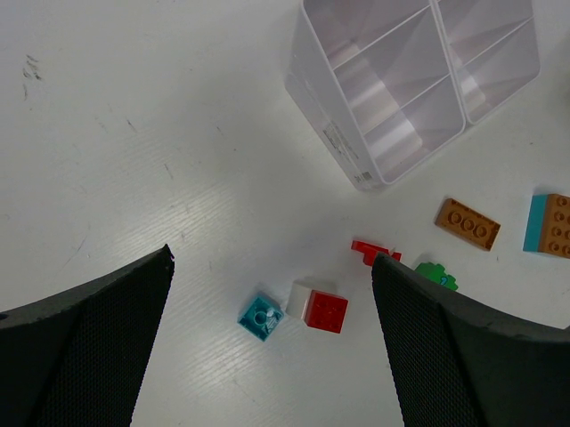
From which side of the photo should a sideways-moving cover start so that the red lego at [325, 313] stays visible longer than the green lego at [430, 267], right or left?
right

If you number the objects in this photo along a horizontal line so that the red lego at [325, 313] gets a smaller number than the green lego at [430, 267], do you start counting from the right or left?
left

